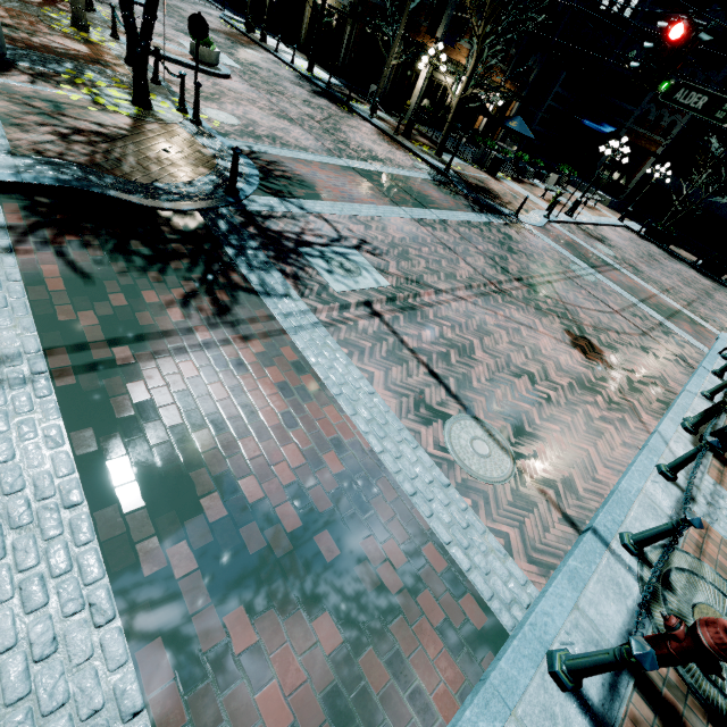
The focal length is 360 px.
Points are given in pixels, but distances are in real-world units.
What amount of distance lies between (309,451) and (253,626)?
5.09 feet

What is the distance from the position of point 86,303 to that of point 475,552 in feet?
16.5

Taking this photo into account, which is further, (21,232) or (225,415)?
(21,232)

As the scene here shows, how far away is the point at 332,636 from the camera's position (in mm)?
2764

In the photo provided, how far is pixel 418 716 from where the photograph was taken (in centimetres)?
262

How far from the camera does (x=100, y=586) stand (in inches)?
98.3

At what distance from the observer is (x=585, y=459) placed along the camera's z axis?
17.6 feet

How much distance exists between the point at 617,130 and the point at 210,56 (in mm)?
29297

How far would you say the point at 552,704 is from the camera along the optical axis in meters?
2.85

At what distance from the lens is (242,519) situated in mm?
3119

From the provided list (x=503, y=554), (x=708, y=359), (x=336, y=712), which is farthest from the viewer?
(x=708, y=359)

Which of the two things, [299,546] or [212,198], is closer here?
[299,546]

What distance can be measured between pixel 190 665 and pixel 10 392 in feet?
8.92

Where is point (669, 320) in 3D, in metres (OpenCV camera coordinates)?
(10.19, -1.42, 12.10)

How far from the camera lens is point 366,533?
11.2 feet

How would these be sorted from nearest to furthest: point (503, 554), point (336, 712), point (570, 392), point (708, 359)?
point (336, 712), point (503, 554), point (570, 392), point (708, 359)

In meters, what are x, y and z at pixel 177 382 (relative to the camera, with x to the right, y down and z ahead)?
(-1.96, 0.20, 3.84)

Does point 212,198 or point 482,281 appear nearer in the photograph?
point 212,198

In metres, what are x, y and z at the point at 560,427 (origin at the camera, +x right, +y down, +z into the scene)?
(3.10, 1.01, 5.71)

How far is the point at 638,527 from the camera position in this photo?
4562mm

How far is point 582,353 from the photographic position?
790 centimetres

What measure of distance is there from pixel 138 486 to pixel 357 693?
7.53 feet

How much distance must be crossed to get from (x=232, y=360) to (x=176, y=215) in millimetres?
3388
